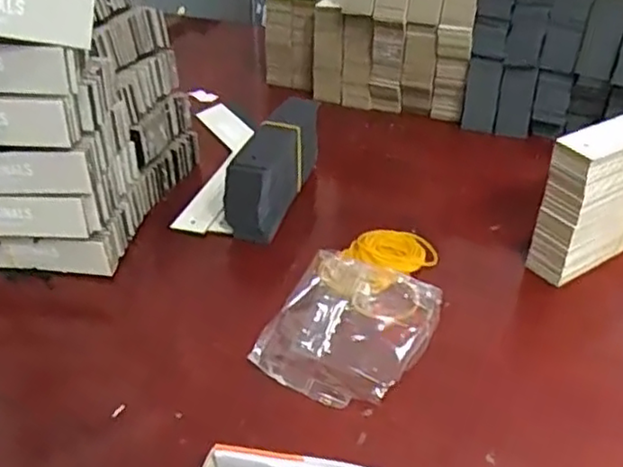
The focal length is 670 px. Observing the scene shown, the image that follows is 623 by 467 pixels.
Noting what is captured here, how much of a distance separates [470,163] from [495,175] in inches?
1.14

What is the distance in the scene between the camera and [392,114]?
71.0 centimetres

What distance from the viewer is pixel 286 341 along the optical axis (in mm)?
435

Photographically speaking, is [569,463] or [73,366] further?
[73,366]

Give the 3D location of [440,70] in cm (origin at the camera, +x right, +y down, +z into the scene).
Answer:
(13.1, -16.4, 68.4)

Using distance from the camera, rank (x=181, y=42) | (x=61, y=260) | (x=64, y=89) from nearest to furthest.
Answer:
(x=64, y=89)
(x=61, y=260)
(x=181, y=42)

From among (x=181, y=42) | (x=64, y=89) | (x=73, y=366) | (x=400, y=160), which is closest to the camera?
(x=64, y=89)

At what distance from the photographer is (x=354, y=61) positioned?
71.5cm

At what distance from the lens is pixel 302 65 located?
764 mm

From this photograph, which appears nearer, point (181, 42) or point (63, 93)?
point (63, 93)

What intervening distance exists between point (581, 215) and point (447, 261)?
0.834 feet

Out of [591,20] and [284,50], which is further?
[284,50]

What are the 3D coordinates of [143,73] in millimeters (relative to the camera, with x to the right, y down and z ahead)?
(-137, -131, 550)

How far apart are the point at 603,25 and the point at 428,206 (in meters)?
0.242

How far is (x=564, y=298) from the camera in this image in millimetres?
514

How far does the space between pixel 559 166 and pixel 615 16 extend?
0.215 metres

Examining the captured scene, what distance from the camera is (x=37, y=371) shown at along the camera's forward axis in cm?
54.6

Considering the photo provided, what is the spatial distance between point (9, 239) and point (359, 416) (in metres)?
0.286

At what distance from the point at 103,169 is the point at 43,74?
0.090m

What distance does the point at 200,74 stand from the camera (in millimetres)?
1345

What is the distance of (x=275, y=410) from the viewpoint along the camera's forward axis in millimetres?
425

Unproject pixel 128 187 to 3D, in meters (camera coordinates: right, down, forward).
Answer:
(-0.145, -0.037, 0.532)

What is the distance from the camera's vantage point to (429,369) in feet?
1.442
